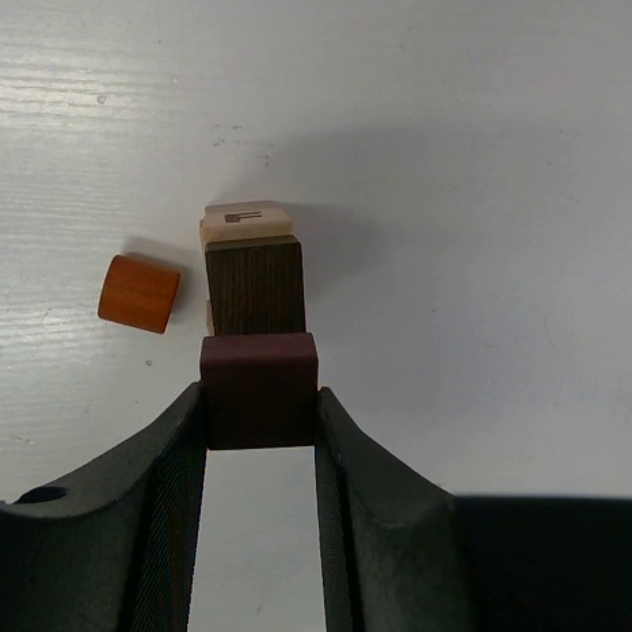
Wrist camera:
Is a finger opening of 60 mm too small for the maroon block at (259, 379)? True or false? False.
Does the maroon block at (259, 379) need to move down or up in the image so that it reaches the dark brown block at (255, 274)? Up.
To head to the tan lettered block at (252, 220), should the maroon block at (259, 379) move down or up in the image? Up.
